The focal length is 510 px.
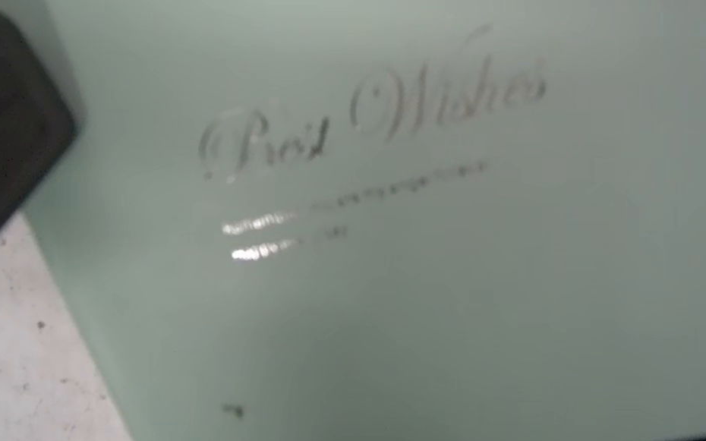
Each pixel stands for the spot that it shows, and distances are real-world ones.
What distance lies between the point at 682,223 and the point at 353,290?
4.1cm

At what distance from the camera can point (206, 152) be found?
6.5 centimetres

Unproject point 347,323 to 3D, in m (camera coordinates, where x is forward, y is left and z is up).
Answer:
(0.068, 0.000, -0.012)

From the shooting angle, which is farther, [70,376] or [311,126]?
[70,376]

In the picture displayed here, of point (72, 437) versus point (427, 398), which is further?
point (72, 437)

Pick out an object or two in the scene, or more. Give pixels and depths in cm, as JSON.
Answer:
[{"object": "drawer-style jewelry box", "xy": [401, 37], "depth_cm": 5.7}]

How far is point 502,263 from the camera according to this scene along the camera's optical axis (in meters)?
0.062

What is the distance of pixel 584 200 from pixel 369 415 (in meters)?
0.039

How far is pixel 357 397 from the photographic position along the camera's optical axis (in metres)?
0.071

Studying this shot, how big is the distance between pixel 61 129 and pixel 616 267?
6.9 cm

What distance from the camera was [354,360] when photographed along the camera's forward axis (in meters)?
0.069

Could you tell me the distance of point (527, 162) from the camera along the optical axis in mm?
58

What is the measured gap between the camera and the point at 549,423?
0.221ft

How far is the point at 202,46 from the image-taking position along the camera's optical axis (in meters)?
0.061

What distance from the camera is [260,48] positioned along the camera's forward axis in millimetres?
60

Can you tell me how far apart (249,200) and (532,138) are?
0.115 feet

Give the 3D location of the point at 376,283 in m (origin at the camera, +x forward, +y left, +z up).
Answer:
(0.066, -0.003, -0.007)
